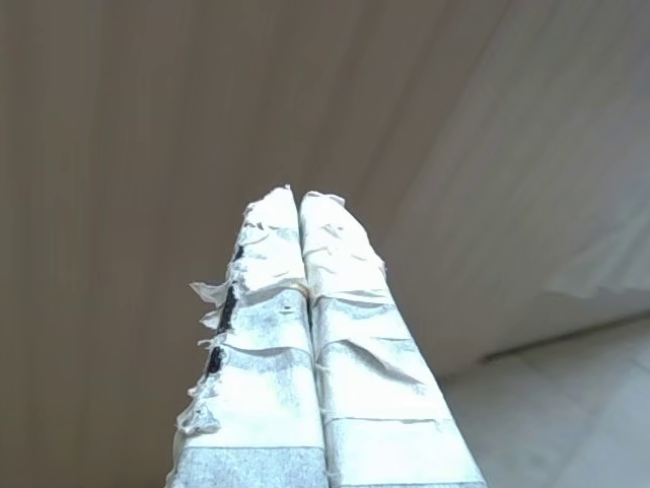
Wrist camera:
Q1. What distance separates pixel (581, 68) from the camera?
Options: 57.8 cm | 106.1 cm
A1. 57.8 cm

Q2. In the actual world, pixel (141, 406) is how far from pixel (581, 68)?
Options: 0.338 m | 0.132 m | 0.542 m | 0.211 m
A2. 0.542 m

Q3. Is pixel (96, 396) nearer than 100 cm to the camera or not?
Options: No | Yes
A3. Yes

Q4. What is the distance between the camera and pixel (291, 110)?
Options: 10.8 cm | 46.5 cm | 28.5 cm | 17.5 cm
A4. 46.5 cm

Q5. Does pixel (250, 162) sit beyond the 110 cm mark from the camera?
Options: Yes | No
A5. No

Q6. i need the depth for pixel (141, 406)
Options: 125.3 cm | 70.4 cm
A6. 70.4 cm

